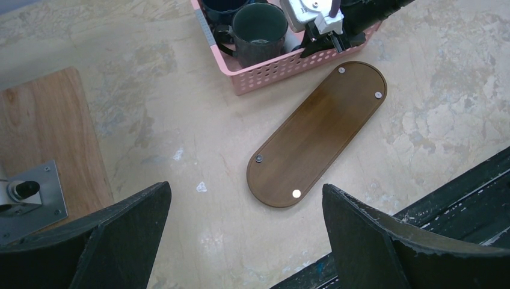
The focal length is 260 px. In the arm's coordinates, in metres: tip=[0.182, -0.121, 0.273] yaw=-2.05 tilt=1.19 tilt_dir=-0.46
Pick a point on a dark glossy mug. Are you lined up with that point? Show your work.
Dark glossy mug: at (257, 30)
Spot straight below the gripper: (256, 220)
Gap right in the image ≈ -0.001 m
Gap up in the image ≈ 0.324 m
Image right, in the arm's axes = (cos(yaw), sin(yaw)) = (cos(-2.05), sin(-2.05)) = (-0.461, -0.887)
Image up, in the arm's axes = (-sin(yaw), cos(yaw)) = (0.887, -0.461)
Move = gap right × image right + gap up × image up = -0.001 × (-0.461, -0.887) + 0.324 × (0.887, -0.461) = (0.288, -0.148) m
Target = tip + move = (0.182, -0.121) + (0.288, -0.148) = (0.470, -0.269) m
Distance to move = √(0.288² + (-0.148)²) = 0.324 m
Lined up (within 0.02 m)? 0.324 ≥ 0.02, so no
